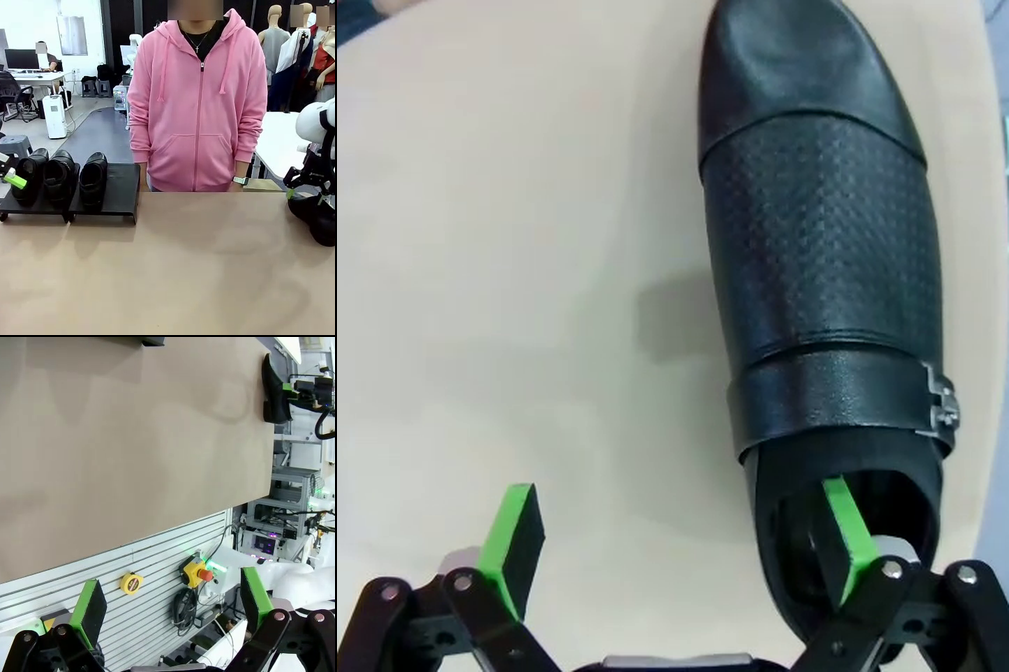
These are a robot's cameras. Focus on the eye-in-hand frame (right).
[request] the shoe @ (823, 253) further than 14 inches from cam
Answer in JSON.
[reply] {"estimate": false}
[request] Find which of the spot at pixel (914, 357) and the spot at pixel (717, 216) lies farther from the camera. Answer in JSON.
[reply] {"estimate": "spot at pixel (717, 216)"}
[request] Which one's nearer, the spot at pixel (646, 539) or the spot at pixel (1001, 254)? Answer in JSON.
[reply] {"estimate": "spot at pixel (1001, 254)"}
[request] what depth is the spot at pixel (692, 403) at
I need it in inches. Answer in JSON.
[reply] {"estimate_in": 9.4}
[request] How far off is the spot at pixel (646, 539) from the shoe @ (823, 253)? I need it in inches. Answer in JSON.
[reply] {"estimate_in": 7.7}
